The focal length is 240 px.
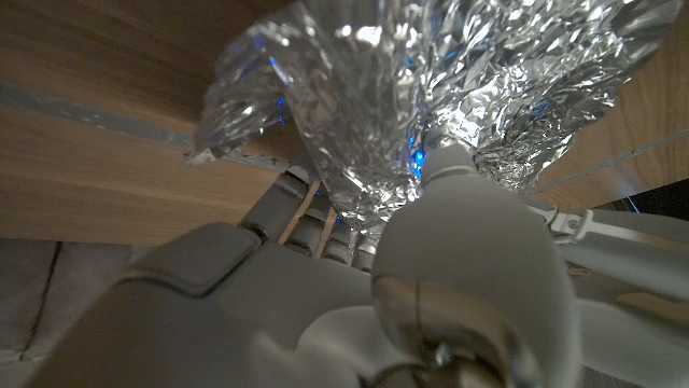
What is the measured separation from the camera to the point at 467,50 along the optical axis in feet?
0.28

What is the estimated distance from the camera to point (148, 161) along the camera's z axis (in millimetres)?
169

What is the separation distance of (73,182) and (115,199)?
29 mm

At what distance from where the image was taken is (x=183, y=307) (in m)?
0.05

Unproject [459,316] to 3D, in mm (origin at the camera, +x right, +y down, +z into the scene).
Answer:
(21, 20, 45)

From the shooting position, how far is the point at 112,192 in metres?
0.20

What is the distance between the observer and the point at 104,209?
8.48 inches

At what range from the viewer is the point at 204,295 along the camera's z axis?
5.6cm

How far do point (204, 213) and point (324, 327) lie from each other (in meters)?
0.23

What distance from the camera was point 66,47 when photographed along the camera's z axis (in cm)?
10.3

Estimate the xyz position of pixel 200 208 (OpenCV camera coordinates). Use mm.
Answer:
(-144, 5, 233)

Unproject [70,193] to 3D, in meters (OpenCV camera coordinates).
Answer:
(-0.221, -0.007, 0.190)

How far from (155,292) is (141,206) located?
0.22m

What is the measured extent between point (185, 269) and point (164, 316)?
0.40 inches

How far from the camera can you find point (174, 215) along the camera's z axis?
0.783ft

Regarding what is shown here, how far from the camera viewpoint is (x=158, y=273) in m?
0.06
